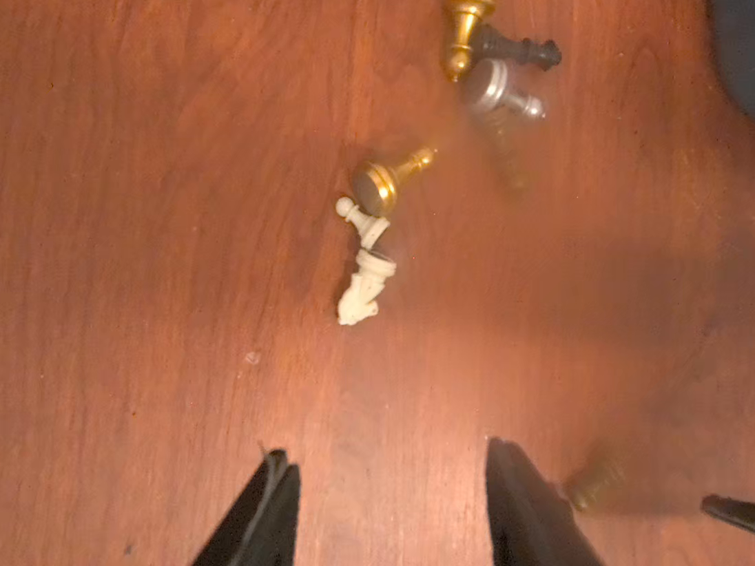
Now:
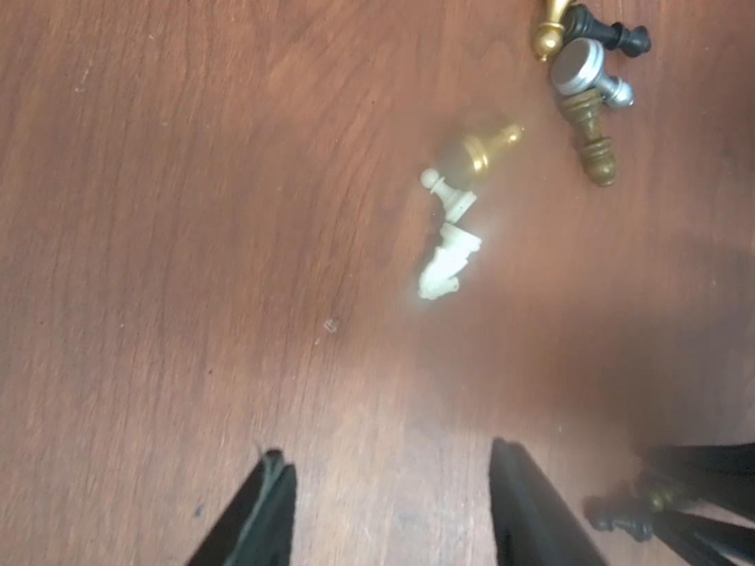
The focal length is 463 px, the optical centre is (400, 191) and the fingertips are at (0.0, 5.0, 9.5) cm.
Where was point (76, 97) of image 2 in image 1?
out of view
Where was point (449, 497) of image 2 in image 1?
[378, 512]
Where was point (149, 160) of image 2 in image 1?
[61, 213]
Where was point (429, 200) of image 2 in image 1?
[345, 227]
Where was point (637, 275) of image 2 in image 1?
[559, 282]
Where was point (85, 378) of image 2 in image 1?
[8, 430]
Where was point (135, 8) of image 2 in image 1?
[37, 62]
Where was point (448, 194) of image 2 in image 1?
[362, 221]
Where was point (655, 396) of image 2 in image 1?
[580, 398]
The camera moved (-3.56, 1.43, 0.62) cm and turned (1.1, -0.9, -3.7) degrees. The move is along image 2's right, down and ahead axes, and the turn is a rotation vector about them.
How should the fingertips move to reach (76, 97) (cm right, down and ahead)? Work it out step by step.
In image 1: out of view, so can't triangulate
Depth: about 18.0 cm
Right of the camera: about -12.6 cm
Down from the camera: about -3.4 cm
From the fingertips = (right, down, depth) - fingertips = (-12.6, -3.4, 18.0) - (0.0, 5.0, 9.5) = (-12.6, -8.4, 8.5) cm
Would closing now pinch that exact spot? no
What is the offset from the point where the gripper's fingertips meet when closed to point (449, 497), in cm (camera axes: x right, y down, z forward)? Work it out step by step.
In image 1: (378, 512)
Lens distortion: small
Corrected for the turn = (378, 512) rotated by (-1.1, 0.9, 3.7) degrees = (364, 523)
Parallax in x = 364 - 449 = -85 px
Pixels from centre = 364 - 400 = -36 px
Depth = (focal length * move right - pixels from centre * move ahead) / parallax = (463 * (-3.56) - (-36) * 0.62) / (-85) = (-1648.28 - (-22.32)) / (-85) = -1625.96 / (-85) = 19.1 cm
Right of the camera: about 2.0 cm
Down from the camera: about 11.8 cm
From the fingertips = (right, down, depth) - fingertips = (2.0, 11.8, 19.1) - (0.0, 5.0, 9.5) = (2.0, 6.8, 9.6) cm
Would closing now pinch that exact spot? no
